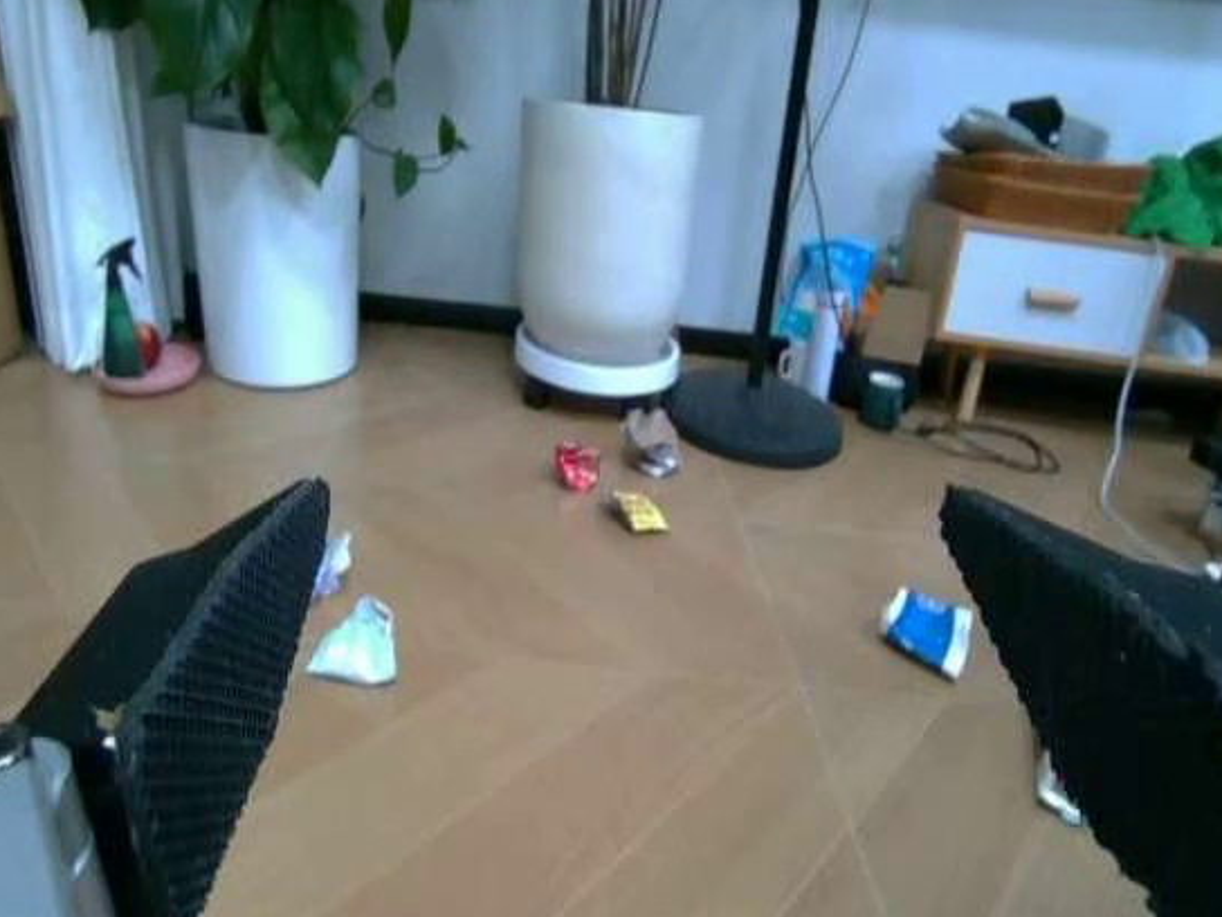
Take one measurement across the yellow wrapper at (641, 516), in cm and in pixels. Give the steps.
Actual size ~ 9.8 cm
Endpoints: (616, 491), (657, 532)
Size in the image = sqrt((657 - 616)**2 + (532 - 491)**2) = 58 px
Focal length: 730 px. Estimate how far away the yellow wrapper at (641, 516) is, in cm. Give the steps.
Depth = focal length * actual size / size in the image = 730 * 9.8 / 58 = 123.3 cm
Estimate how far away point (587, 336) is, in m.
1.58
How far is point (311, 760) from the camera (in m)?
0.81
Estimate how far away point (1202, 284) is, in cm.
196.1
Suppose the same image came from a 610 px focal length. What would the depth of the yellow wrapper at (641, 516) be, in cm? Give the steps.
Depth = focal length * actual size / size in the image = 610 * 9.8 / 58 = 103.1 cm
